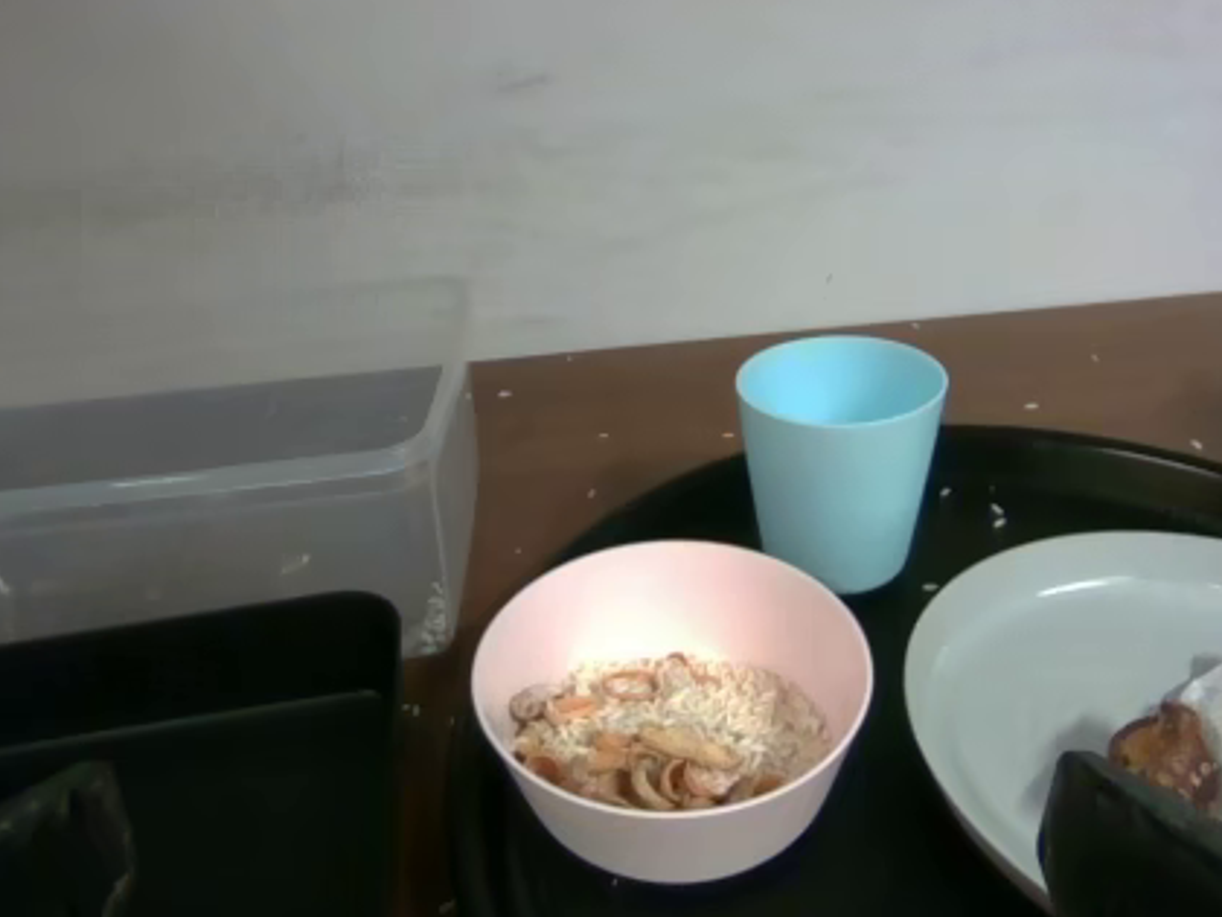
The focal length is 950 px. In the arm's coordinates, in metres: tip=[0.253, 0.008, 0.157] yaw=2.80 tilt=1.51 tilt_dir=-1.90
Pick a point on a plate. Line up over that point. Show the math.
Plate: at (1072, 630)
Spot straight below the gripper: below the picture
Offset right in the picture ≈ 0.160 m
Offset up in the picture ≈ 0.204 m
Picture right, in the arm's axes = (cos(yaw), sin(yaw)) = (cos(2.80), sin(2.80)) = (-0.942, 0.335)
Picture up, in the arm's axes = (-sin(yaw), cos(yaw)) = (-0.335, -0.942)
Move = offset right · picture right + offset up · picture up = 0.160 · (-0.942, 0.335) + 0.204 · (-0.335, -0.942) = (-0.219, -0.139) m
New position = tip + move = (0.253, 0.008) + (-0.219, -0.139) = (0.034, -0.131) m
Length of the move = √((-0.219)² + (-0.139)²) = 0.259 m
Lined up before the move (within 0.02 m)? 0.259 ≥ 0.02, so no
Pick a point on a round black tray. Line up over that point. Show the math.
Round black tray: at (885, 883)
Spot straight below the gripper: below the picture
Offset right in the picture ≈ 0.069 m
Offset up in the picture ≈ 0.108 m
Picture right, in the arm's axes = (cos(yaw), sin(yaw)) = (cos(2.80), sin(2.80)) = (-0.942, 0.335)
Picture up, in the arm's axes = (-sin(yaw), cos(yaw)) = (-0.335, -0.942)
Move = offset right · picture right + offset up · picture up = 0.069 · (-0.942, 0.335) + 0.108 · (-0.335, -0.942) = (-0.101, -0.079) m
New position = tip + move = (0.253, 0.008) + (-0.101, -0.079) = (0.152, -0.071) m
Length of the move = √((-0.101)² + (-0.079)²) = 0.128 m
Lined up before the move (within 0.02 m)? 0.128 ≥ 0.02, so no
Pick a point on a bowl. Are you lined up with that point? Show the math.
Bowl: at (659, 598)
Spot straight below the gripper: below the picture
Offset right in the picture ≈ 0.011 m
Offset up in the picture ≈ 0.199 m
Picture right, in the arm's axes = (cos(yaw), sin(yaw)) = (cos(2.80), sin(2.80)) = (-0.942, 0.335)
Picture up, in the arm's axes = (-sin(yaw), cos(yaw)) = (-0.335, -0.942)
Move = offset right · picture right + offset up · picture up = 0.011 · (-0.942, 0.335) + 0.199 · (-0.335, -0.942) = (-0.077, -0.184) m
New position = tip + move = (0.253, 0.008) + (-0.077, -0.184) = (0.176, -0.176) m
Length of the move = √((-0.077)² + (-0.184)²) = 0.199 m
Lined up (within 0.02 m)? 0.199 ≥ 0.02, so no
